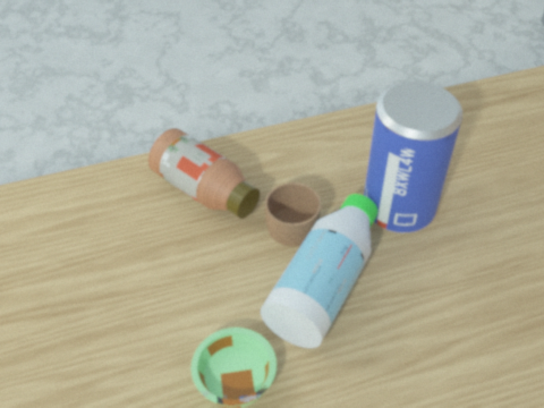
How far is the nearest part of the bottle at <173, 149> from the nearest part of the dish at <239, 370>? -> 10.6 cm
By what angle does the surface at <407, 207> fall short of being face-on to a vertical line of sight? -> 90°
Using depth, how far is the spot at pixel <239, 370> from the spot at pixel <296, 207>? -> 16.4 cm
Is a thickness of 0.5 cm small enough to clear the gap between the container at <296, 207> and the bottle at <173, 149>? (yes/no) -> yes
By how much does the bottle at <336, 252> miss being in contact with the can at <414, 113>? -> 0.5 cm
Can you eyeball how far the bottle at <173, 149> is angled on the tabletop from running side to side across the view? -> 40°
